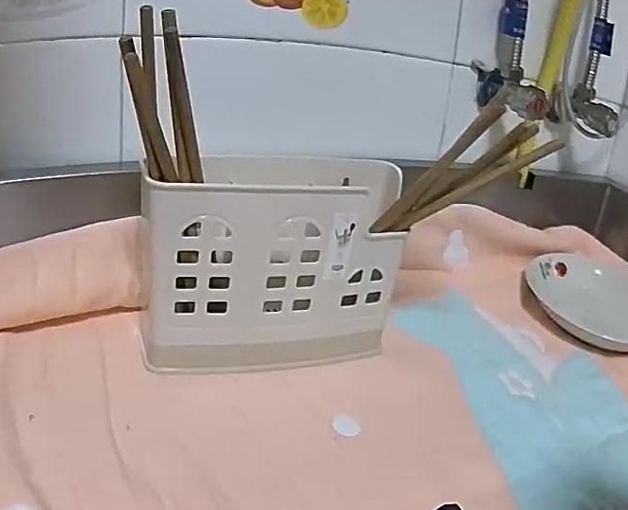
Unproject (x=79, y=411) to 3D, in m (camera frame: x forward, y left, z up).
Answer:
(0.344, 0.150, -0.100)

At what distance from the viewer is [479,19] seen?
569 millimetres

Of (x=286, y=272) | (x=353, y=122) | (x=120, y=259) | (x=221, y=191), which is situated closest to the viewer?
(x=221, y=191)

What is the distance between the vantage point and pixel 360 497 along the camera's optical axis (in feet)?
1.07

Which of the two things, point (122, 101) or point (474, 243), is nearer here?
point (122, 101)

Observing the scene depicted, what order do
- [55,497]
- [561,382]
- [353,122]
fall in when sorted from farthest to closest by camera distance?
[353,122], [561,382], [55,497]

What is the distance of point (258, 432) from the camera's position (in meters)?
0.36

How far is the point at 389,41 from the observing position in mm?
535

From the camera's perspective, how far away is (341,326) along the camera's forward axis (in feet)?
1.46

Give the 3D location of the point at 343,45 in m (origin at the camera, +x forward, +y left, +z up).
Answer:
(0.517, -0.034, 0.193)

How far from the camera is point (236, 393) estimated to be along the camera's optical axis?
0.40 meters

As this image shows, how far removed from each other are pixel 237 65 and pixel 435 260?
29.1 cm

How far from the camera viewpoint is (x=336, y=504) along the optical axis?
0.32 meters

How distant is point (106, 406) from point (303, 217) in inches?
7.07

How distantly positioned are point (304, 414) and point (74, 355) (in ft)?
0.57

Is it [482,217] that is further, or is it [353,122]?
[482,217]

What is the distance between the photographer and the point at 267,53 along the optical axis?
0.49 m

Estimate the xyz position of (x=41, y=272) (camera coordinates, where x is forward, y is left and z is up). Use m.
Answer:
(0.414, 0.208, -0.010)

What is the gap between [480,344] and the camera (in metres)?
0.52

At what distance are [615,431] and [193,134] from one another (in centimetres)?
39.5

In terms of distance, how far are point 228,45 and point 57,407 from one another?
1.047 feet

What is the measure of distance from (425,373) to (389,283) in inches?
3.11

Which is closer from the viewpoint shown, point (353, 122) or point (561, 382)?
point (561, 382)
